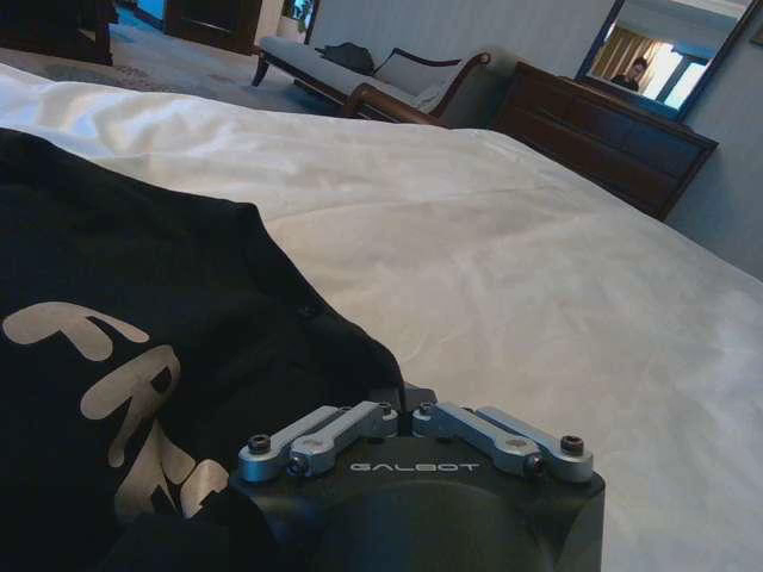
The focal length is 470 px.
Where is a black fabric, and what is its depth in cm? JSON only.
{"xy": [351, 56], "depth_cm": 347.8}
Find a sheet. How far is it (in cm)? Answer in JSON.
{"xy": [522, 294], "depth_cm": 49.0}
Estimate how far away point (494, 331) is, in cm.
40.8
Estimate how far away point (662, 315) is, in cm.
58.7
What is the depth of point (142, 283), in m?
0.284
